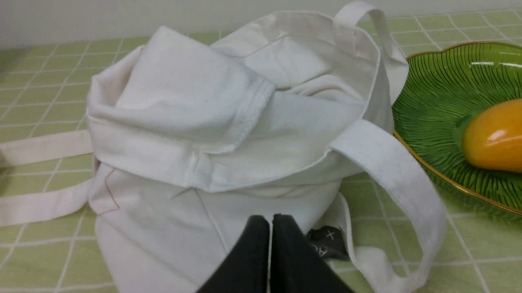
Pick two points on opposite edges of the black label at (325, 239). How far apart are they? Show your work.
True span: about 2.3 cm
Edges: (322, 226), (331, 258)
Span in pixels = sqrt((331 - 322)^2 + (258 - 226)^2) = 33 px
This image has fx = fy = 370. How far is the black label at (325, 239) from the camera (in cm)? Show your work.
Distance = focal length * true span / span in pixels = 370 * 2.3 / 33 = 25.8 cm
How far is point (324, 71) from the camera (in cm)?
32.6
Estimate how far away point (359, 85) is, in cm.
29.9
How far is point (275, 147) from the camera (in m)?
0.219
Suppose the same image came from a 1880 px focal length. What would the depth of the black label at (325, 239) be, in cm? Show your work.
Distance = focal length * true span / span in pixels = 1880 * 2.3 / 33 = 131.0 cm
